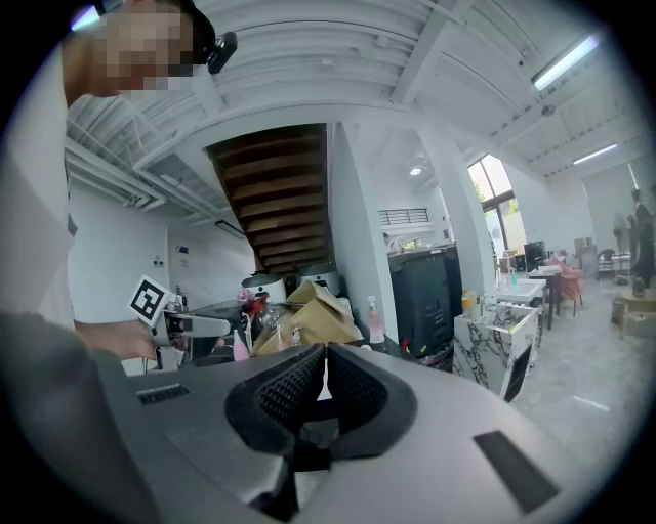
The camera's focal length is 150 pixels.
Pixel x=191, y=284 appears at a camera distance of 2.15 m.
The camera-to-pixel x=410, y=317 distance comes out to 1.19 m.
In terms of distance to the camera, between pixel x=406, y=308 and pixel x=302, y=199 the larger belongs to pixel x=302, y=199.
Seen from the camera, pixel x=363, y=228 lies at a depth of 1.26 m.
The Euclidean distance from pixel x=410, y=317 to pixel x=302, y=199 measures 1.88 m.
